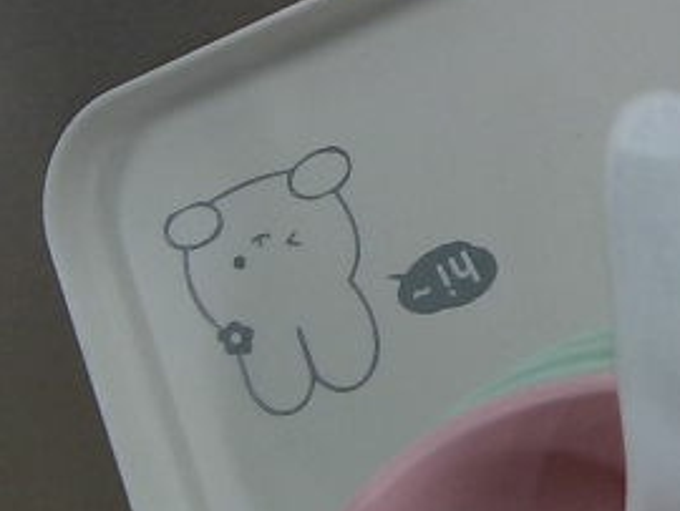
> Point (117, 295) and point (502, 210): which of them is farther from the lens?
Probably point (117, 295).
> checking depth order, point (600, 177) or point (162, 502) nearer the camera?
Going with point (600, 177).
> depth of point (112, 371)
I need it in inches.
13.5 inches, roughly.
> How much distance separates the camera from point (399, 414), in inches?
I'd say 12.3 inches.
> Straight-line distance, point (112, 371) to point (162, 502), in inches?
My estimate is 1.5 inches.
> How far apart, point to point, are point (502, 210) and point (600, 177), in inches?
~1.1 inches
